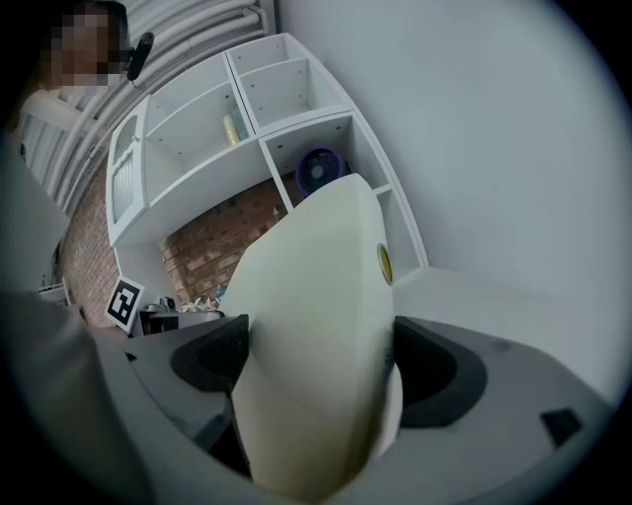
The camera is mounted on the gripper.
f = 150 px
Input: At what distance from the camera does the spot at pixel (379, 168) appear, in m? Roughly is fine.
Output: 0.36 m
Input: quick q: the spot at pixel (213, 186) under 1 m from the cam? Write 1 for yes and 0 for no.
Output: 1
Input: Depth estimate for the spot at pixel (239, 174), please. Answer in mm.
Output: 442 mm
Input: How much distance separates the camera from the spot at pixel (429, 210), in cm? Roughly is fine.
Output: 44 cm
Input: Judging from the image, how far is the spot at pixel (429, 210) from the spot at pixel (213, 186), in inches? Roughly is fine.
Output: 29 in
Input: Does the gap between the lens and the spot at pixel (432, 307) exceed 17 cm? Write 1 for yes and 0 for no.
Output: 1
